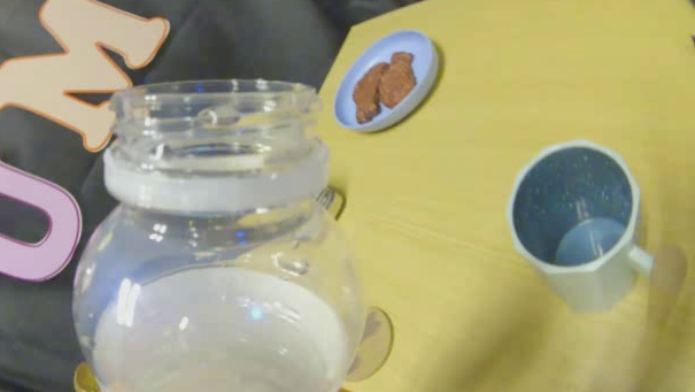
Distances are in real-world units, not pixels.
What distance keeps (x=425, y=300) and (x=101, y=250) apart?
0.319 meters

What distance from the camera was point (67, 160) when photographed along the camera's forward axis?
58.5cm

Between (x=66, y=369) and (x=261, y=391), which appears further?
(x=66, y=369)

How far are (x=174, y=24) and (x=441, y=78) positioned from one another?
1.796 ft

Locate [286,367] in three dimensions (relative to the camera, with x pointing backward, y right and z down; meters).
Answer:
(-0.067, -0.010, 0.039)

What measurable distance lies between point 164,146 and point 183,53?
764mm

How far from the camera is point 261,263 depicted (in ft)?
0.220

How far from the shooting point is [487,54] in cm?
45.4

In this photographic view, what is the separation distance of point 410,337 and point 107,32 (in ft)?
2.607

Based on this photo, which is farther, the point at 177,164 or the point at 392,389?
the point at 392,389

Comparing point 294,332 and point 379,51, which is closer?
point 294,332

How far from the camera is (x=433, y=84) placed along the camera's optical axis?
52.3 cm

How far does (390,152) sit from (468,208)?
0.178 meters

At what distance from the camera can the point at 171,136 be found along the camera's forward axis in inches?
2.27

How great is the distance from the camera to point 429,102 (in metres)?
0.510

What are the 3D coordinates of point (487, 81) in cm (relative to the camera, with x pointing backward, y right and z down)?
(-43.3, 18.6, -16.4)

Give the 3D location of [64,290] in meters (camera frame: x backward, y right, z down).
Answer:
(-0.607, -0.588, 0.224)

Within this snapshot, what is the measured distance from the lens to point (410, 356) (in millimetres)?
307

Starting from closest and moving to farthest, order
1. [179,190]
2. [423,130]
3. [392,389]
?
[179,190], [392,389], [423,130]

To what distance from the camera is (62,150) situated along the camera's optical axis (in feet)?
1.894

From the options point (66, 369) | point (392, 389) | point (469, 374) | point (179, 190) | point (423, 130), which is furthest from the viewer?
point (66, 369)

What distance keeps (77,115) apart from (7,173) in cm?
20.2

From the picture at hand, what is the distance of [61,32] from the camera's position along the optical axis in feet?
1.748
